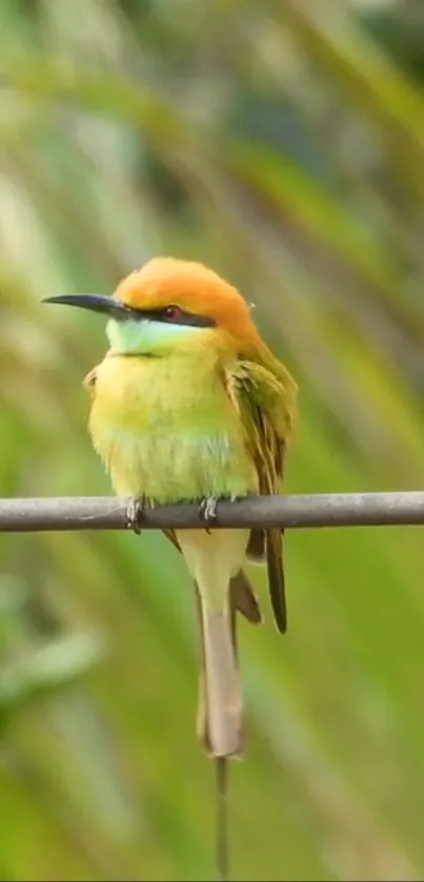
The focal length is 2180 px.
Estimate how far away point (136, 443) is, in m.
0.672
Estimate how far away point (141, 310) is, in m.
0.640
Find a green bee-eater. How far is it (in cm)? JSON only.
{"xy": [197, 443], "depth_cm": 67.2}
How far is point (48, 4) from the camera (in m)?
0.838
